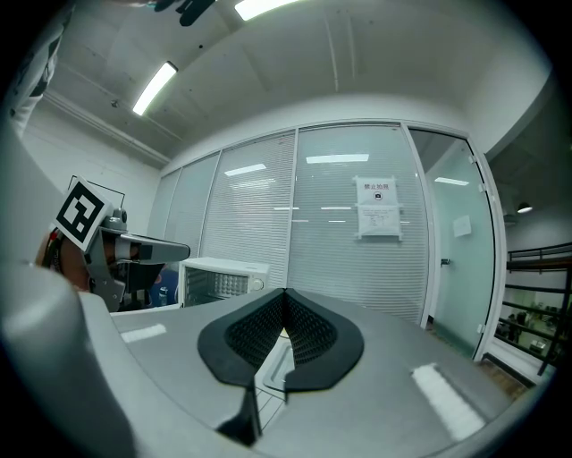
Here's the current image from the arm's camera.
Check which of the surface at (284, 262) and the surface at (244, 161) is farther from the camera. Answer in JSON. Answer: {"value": "surface at (244, 161)"}
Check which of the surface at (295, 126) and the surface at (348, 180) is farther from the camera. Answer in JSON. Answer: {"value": "surface at (295, 126)"}
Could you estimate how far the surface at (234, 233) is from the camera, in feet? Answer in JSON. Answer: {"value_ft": 4.1}
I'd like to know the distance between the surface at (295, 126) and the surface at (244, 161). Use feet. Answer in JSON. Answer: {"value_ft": 2.2}
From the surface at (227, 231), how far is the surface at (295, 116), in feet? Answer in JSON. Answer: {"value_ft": 4.8}
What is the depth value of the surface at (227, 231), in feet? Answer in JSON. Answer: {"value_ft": 4.2}
